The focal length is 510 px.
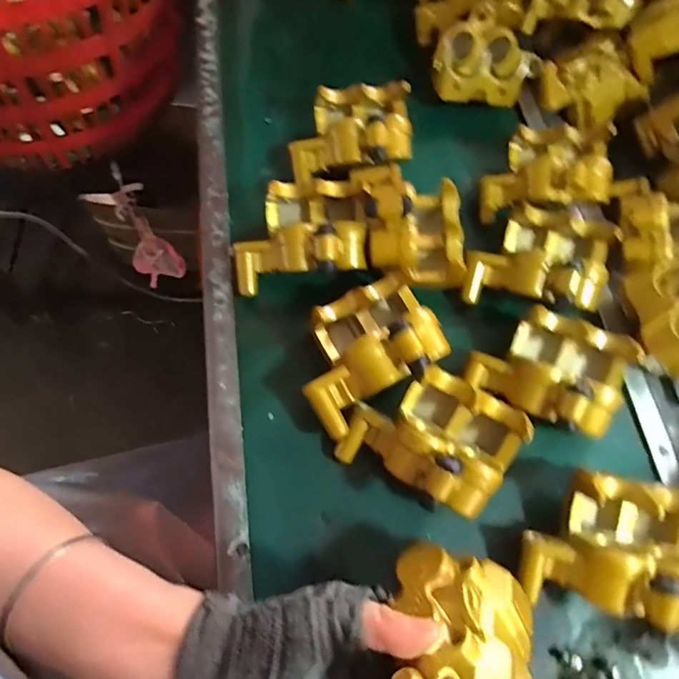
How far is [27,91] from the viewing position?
0.572m

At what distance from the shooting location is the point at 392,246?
34.3cm

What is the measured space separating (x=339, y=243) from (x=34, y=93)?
1.561 feet

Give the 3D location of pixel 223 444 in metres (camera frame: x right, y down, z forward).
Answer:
(-0.074, 0.067, 0.324)

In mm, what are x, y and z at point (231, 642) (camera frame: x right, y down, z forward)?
(-47, 133, 221)

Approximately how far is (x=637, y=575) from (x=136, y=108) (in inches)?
28.04

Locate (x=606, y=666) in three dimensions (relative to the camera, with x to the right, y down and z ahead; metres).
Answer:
(0.152, 0.186, 0.288)

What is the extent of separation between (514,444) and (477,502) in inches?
1.79

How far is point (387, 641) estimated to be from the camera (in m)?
0.218

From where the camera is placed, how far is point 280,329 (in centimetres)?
35.7

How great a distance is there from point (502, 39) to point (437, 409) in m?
0.334

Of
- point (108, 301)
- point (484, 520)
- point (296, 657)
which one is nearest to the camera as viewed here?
point (296, 657)

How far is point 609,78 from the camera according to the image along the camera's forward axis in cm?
43.6

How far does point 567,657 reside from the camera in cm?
28.5

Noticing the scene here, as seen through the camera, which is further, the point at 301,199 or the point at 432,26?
the point at 432,26

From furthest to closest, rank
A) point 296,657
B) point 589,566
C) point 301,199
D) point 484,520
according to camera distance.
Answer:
point 301,199 > point 484,520 > point 589,566 > point 296,657

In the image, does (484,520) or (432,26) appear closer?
(484,520)

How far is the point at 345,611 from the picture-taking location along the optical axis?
0.741ft

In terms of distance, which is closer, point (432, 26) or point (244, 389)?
point (244, 389)

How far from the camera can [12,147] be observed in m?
0.633

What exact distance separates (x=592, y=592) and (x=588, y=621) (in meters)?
0.034

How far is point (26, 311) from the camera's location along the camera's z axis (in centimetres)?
115.6

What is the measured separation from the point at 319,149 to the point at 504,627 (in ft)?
1.111
